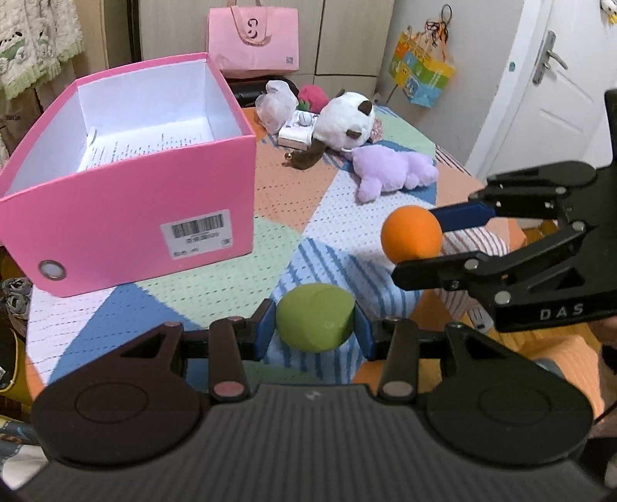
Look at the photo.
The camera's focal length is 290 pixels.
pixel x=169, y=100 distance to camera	34.3cm
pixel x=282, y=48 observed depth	81.9cm
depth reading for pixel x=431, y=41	78.9cm
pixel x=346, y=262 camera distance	24.3cm
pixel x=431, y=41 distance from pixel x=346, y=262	99.1cm
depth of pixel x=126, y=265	18.1cm
